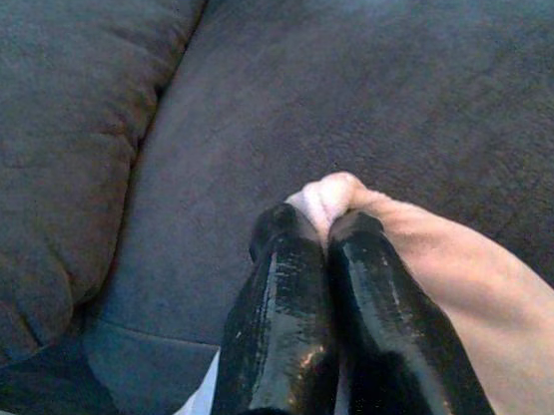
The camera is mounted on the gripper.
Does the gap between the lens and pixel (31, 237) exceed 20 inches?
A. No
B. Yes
A.
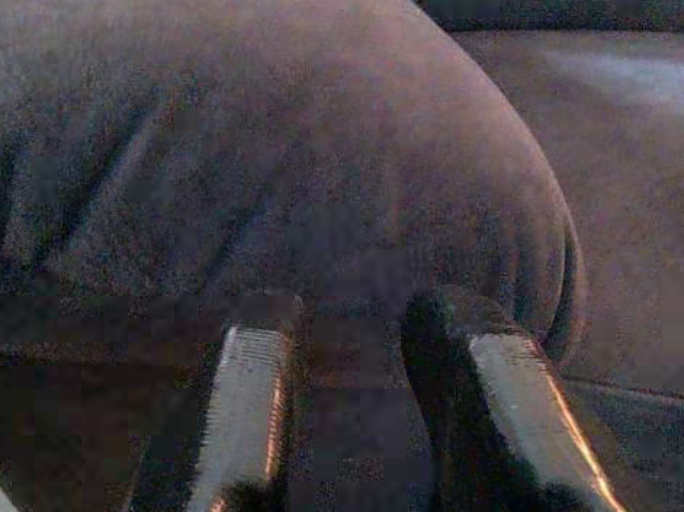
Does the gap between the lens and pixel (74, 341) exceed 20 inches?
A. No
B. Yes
A.
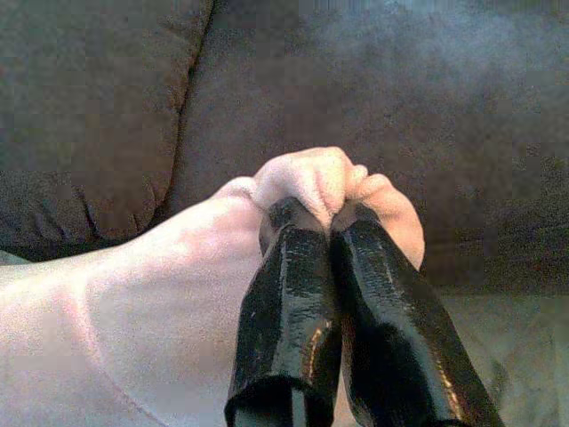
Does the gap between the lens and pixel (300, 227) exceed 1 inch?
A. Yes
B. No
A.
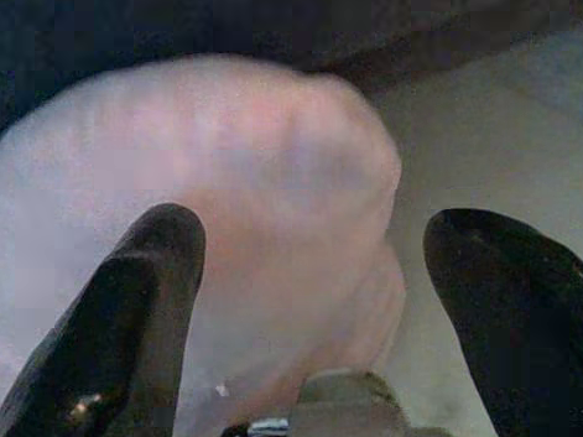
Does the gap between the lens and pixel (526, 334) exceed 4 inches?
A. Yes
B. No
B.
